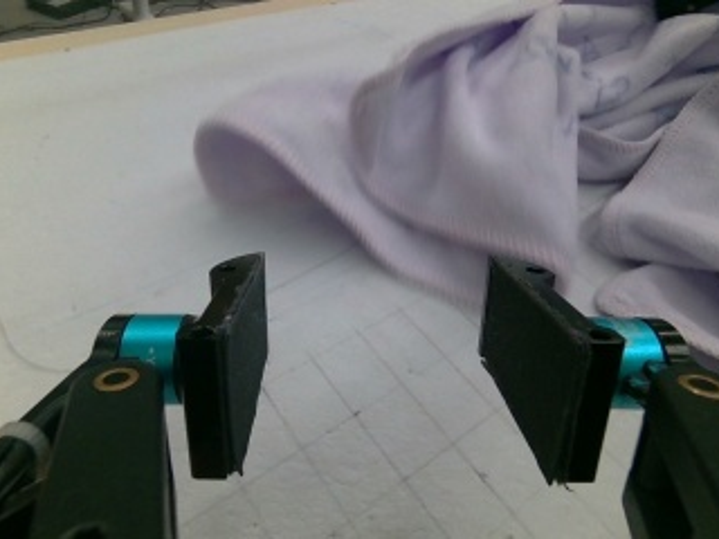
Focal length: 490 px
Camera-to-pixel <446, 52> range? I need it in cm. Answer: approximately 19.6 centimeters
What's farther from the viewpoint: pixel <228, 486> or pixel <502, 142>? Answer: pixel <502, 142>
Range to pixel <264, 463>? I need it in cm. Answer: approximately 13.8 centimeters
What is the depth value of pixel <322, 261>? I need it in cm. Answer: approximately 19.5 centimeters
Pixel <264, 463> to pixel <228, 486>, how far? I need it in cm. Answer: approximately 1.1 centimeters
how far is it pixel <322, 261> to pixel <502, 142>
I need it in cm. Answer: approximately 8.1 centimeters
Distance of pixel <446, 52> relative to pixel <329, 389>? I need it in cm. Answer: approximately 13.8 centimeters
